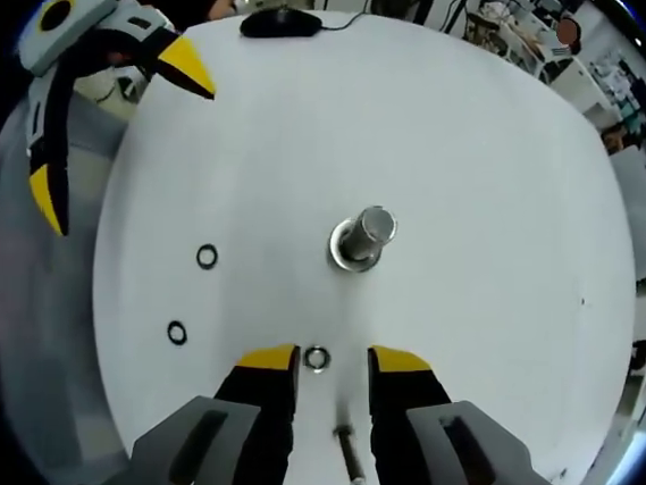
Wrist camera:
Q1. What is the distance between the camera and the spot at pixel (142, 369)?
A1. about 139 millimeters

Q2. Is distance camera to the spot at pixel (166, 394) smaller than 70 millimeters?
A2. nope

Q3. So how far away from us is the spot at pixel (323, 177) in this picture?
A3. about 182 millimeters

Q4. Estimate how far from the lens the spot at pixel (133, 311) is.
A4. about 149 millimeters

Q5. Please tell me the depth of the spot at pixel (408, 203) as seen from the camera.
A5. about 182 millimeters

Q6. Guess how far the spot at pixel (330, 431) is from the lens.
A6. about 140 millimeters

